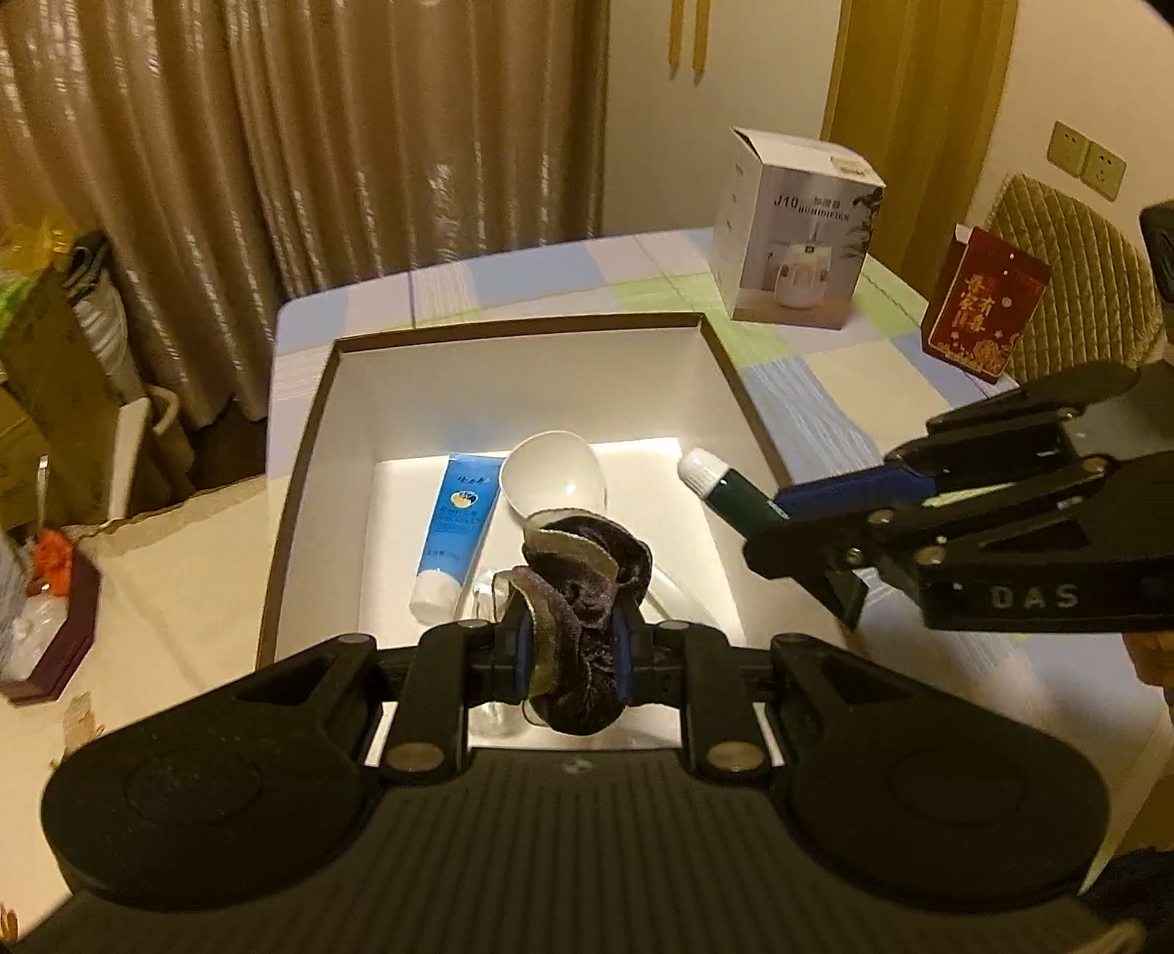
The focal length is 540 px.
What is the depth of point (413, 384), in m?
0.357
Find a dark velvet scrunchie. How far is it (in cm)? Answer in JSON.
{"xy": [588, 588], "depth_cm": 14.6}
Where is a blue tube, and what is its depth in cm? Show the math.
Location: (452, 525)
Edges: (427, 530), (482, 547)
Apparent size = √((482 - 427)² + (547 - 530)²) = 58 px
Real size ≈ 3.8 cm
Distance from the camera = focal length · real size / apparent size = 540 · 3.8 / 58 = 35.4 cm
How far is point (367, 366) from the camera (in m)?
0.338
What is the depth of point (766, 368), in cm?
50.0
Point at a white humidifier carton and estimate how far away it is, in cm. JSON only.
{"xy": [800, 235], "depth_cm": 46.8}
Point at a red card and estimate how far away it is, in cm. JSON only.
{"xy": [980, 305], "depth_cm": 45.9}
